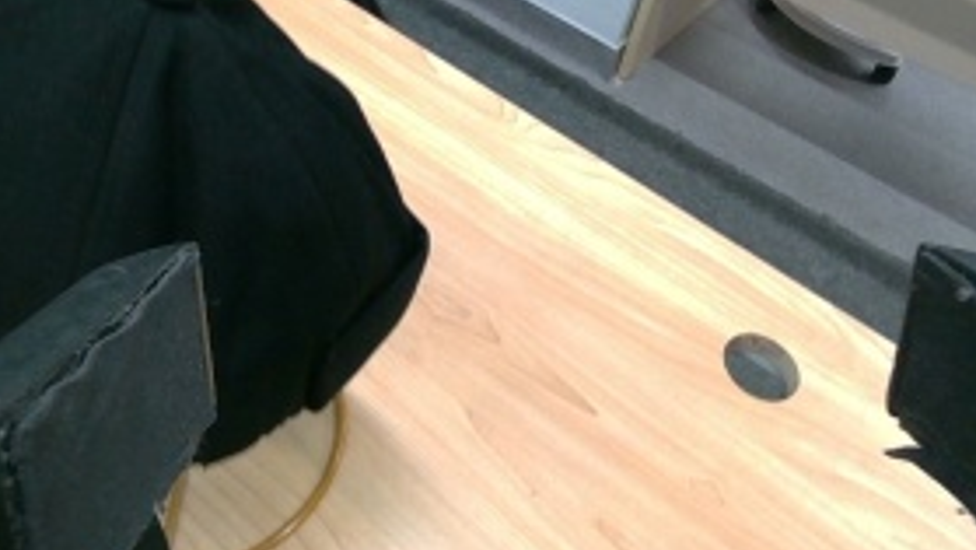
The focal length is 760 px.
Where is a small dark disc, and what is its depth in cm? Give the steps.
Pixel: (764, 369)
Opposite edges: (732, 338), (788, 395)
Size in the image = sqrt((788 - 732)^2 + (395 - 338)^2) = 80 px
Real size: about 4.8 cm
Distance = focal length * real size / size in the image = 760 * 4.8 / 80 = 45.6 cm
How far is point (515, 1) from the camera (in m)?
1.712
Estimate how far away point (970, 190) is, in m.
1.605
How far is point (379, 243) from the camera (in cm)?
26.3
